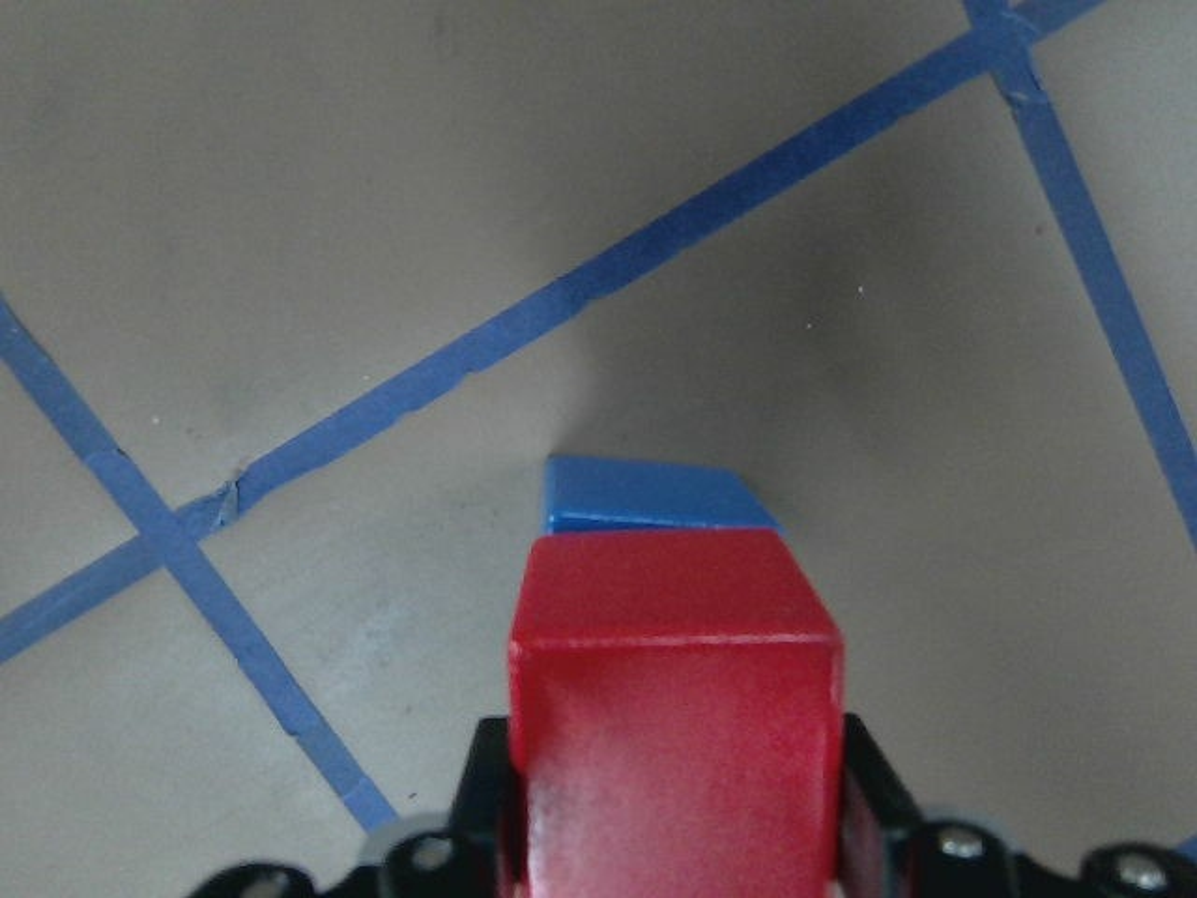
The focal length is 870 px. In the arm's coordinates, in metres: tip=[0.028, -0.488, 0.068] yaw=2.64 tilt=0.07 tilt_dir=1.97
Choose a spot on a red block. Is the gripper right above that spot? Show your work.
Red block: pixel (679, 653)
Where the gripper would land: (666, 762)
Offset right in the picture ~ -0.001 m
Offset up in the picture ~ 0.030 m
Picture right, in the arm's axes = (cos(yaw), sin(yaw)) = (cos(2.64), sin(2.64)) = (-0.877, 0.481)
Picture up, in the arm's axes = (-sin(yaw), cos(yaw)) = (-0.481, -0.877)
Move = offset right * picture right + offset up * picture up = -0.001 * (-0.877, 0.481) + 0.030 * (-0.481, -0.877) = (-0.014, -0.027) m
New position = tip + move = (0.028, -0.488) + (-0.014, -0.027) = (0.014, -0.515) m
Distance to move = sqrt((-0.014)**2 + (-0.027)**2) = 0.030 m
Lined up (within 0.02 m)? 0.030 >= 0.02, so no
